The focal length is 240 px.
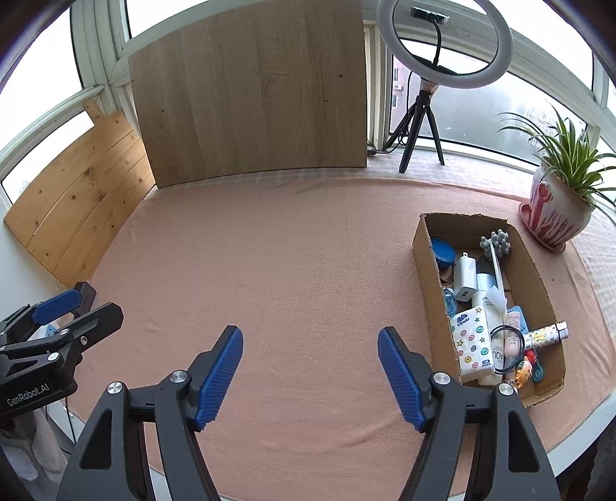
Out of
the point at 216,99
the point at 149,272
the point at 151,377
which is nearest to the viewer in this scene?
the point at 151,377

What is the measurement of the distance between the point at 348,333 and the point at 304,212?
0.220 meters

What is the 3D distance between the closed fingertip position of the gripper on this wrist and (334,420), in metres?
0.142

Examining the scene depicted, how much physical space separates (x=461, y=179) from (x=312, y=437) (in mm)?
570

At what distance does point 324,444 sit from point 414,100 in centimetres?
69.5

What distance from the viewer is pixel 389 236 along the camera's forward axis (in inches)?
13.65

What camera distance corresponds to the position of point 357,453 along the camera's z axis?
0.180 meters

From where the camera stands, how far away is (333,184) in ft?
1.433

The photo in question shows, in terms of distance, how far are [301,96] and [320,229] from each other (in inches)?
11.09

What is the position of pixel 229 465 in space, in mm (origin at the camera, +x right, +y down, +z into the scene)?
(-85, 209, 176)

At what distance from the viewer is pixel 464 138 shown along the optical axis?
500 mm

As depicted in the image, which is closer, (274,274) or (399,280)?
(399,280)

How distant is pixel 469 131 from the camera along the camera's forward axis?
48.2 cm

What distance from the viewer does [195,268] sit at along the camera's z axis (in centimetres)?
34.4

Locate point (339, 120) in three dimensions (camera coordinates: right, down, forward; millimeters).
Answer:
(62, -297, 412)

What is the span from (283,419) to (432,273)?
224mm

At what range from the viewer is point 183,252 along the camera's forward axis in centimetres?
36.9

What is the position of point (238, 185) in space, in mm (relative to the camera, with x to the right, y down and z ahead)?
(-153, -179, 478)

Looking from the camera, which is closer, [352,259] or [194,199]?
[352,259]

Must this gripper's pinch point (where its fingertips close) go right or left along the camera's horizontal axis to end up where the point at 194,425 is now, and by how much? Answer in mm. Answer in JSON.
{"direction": "left", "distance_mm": 36}

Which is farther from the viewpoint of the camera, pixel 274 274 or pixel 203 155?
pixel 203 155

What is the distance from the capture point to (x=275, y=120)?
42.0 centimetres

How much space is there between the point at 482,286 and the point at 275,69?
50.9 centimetres

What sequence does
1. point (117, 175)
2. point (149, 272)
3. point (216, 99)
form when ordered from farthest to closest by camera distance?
1. point (117, 175)
2. point (216, 99)
3. point (149, 272)

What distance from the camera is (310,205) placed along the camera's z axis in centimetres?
40.5

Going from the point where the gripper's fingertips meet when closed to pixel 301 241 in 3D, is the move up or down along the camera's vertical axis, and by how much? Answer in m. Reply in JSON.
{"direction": "up", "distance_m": 0.077}

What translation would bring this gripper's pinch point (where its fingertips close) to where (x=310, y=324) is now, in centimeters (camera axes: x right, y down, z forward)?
(0.0, 3.0, 14.5)
